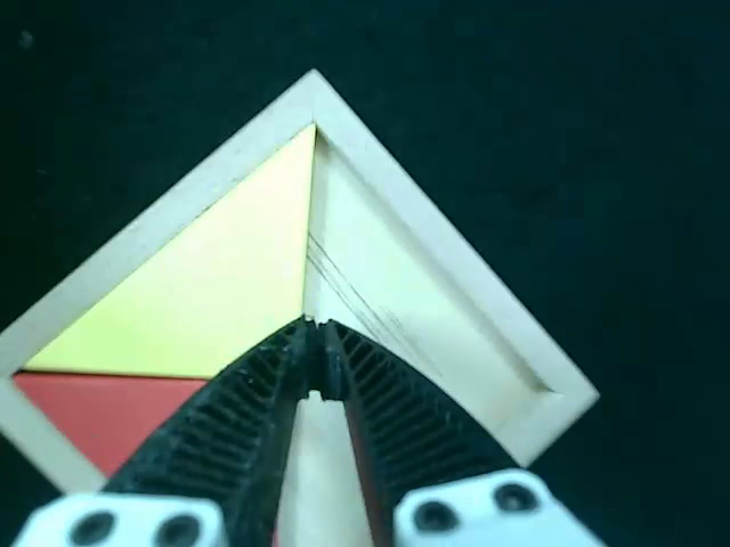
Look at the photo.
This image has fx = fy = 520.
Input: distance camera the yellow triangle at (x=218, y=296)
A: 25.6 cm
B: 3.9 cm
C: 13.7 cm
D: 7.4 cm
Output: C: 13.7 cm
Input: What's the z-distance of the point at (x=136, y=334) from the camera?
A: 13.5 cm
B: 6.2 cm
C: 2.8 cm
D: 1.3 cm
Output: A: 13.5 cm
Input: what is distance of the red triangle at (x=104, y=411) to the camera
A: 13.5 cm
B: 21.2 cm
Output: A: 13.5 cm
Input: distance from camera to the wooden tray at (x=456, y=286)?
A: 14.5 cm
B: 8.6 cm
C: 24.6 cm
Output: A: 14.5 cm
